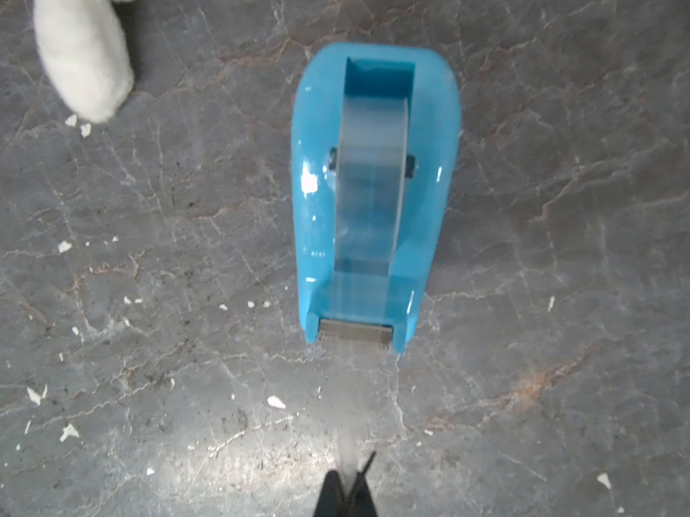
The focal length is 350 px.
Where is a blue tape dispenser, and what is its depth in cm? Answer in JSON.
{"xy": [401, 156], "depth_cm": 9.9}
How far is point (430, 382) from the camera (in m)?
0.16
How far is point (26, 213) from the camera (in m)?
0.16
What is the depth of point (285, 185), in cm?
15.3
